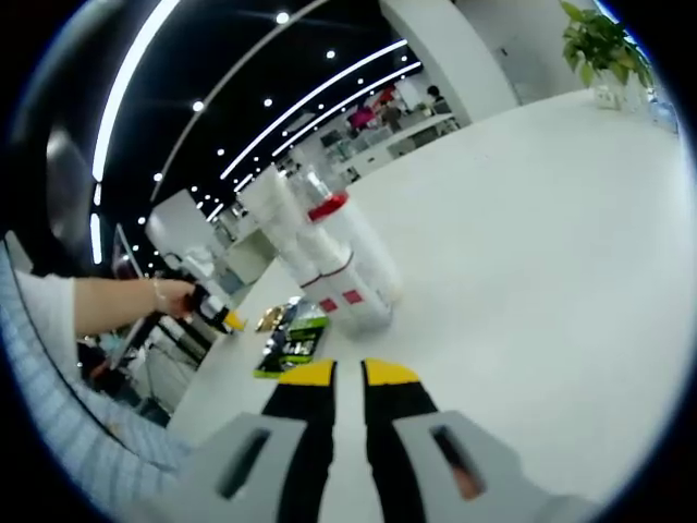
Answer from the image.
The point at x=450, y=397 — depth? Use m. Close to 0.126 metres.
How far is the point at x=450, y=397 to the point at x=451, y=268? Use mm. approx 142 millimetres
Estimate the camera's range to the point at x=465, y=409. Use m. That's 0.112 metres.
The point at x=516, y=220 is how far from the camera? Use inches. 8.5 inches from the camera.
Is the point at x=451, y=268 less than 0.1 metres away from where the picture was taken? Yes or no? No.
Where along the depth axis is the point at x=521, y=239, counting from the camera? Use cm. 19.2 centimetres.
